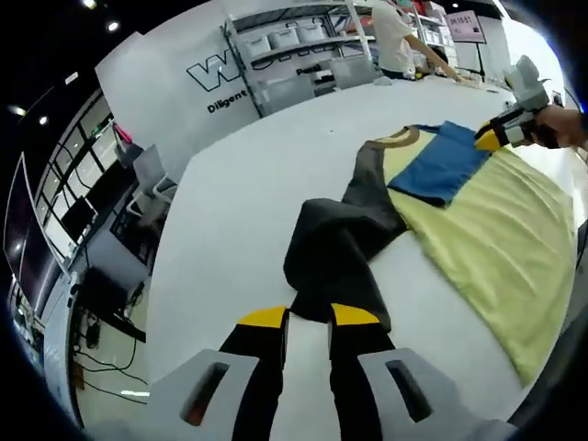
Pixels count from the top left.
In this image, the depth of the point at (437, 233) is roughly 16.8 cm.
In this image, the depth of the grey sleeve at (335, 262) is roughly 15.2 cm.
In this image, the depth of the point at (278, 154) is roughly 44.5 cm.
In this image, the depth of the white table at (239, 184) is roughly 40.3 cm.
In this image, the depth of the point at (418, 176) is roughly 23.5 cm.
In this image, the depth of the point at (217, 297) is roughly 20.9 cm.
